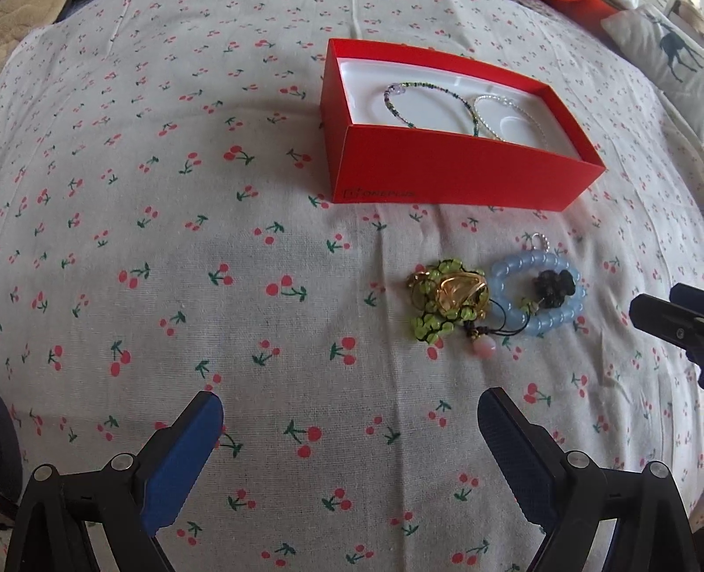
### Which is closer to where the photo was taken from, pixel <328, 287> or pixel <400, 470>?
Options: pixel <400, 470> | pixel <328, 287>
pixel <400, 470>

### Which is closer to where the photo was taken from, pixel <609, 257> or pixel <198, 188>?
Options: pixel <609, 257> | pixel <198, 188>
pixel <198, 188>

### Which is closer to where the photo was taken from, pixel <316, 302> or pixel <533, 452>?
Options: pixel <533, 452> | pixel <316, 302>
pixel <533, 452>

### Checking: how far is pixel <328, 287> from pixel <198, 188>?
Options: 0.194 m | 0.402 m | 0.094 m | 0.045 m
0.094 m

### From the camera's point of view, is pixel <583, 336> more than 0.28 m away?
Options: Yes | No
No

